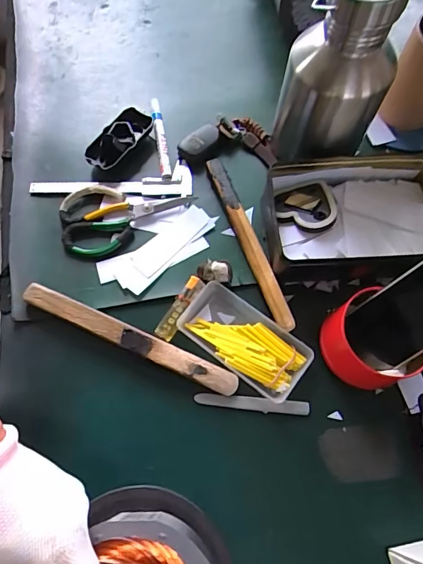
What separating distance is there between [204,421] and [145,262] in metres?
0.21

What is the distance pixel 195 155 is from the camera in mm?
620

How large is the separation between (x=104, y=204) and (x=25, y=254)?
126 millimetres

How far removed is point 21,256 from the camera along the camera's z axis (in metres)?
0.56

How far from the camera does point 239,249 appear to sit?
0.57m

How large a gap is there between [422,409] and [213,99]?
1.753 ft

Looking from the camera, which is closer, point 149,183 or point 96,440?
point 96,440

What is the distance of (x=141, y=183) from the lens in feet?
1.97

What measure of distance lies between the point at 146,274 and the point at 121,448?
213 mm

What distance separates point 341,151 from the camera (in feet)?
1.88

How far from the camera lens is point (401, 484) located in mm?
473

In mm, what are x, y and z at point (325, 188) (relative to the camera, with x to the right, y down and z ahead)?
(153, -126, 580)

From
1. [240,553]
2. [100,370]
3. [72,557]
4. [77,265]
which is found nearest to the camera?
[72,557]

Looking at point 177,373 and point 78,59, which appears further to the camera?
point 78,59

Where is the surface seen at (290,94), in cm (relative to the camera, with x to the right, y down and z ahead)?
(10.2, -24.2, 55.3)

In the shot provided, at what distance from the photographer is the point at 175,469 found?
0.48m

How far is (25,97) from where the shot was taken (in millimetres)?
667

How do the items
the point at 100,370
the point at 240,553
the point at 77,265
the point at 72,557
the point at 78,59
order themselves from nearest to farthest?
the point at 72,557 → the point at 240,553 → the point at 100,370 → the point at 77,265 → the point at 78,59

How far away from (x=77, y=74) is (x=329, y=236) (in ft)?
1.60

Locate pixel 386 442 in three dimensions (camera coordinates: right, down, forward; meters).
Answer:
(0.198, 0.182, 0.490)

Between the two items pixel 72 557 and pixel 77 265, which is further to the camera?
pixel 77 265

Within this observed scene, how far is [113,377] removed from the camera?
1.634ft

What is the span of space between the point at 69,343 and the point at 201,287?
0.18 meters
